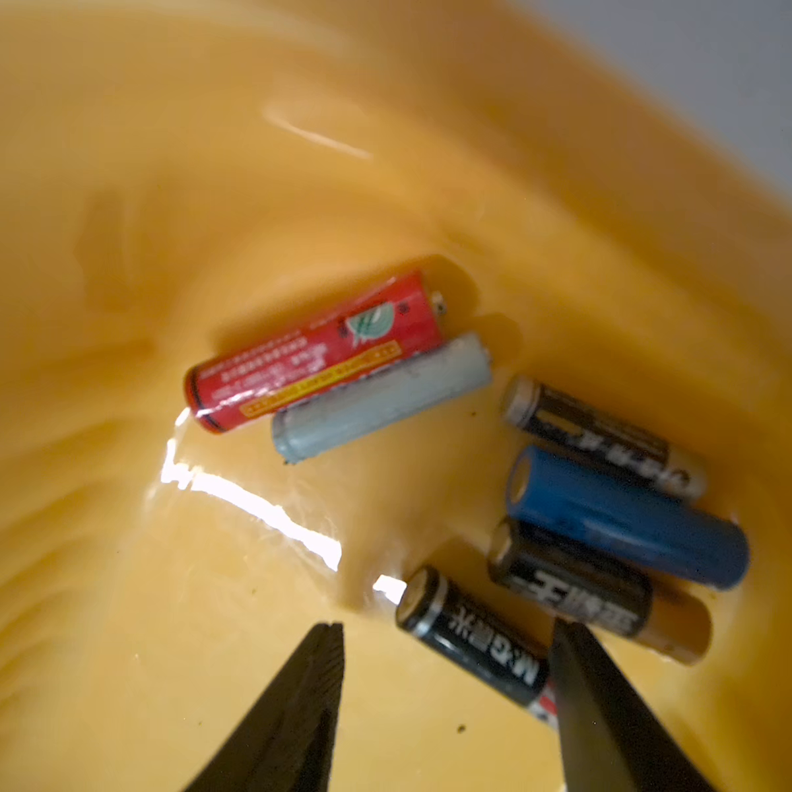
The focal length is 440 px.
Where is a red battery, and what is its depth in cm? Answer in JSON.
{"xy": [383, 328], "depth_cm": 7.8}
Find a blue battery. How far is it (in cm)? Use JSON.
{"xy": [563, 496], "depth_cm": 8.5}
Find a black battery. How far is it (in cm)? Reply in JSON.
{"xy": [439, 614], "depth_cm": 9.3}
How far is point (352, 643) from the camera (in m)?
0.105
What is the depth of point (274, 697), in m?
0.074
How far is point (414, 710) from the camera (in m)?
0.111
